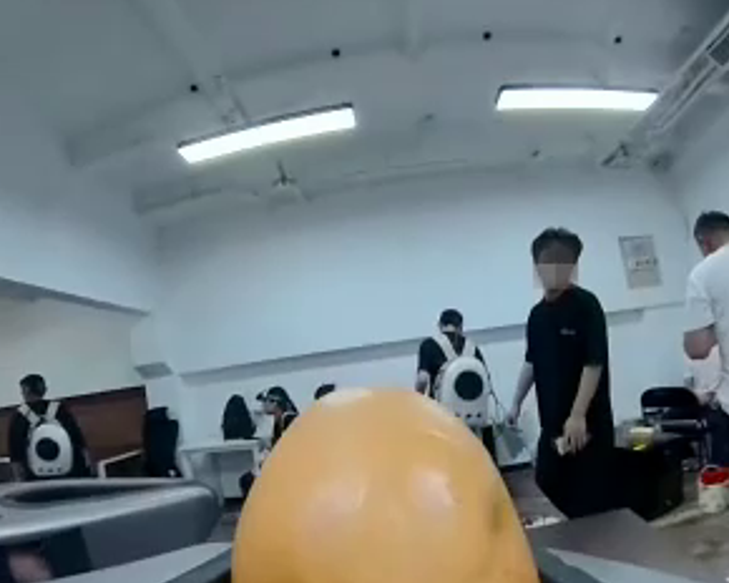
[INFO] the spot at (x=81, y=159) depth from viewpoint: 2.56 metres
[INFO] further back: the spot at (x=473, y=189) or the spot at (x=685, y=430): the spot at (x=473, y=189)
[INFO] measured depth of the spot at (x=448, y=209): 3.08 metres
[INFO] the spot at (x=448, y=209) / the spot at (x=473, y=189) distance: 0.27 metres
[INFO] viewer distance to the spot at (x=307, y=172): 3.25 metres
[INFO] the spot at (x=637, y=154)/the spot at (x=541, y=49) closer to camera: the spot at (x=541, y=49)
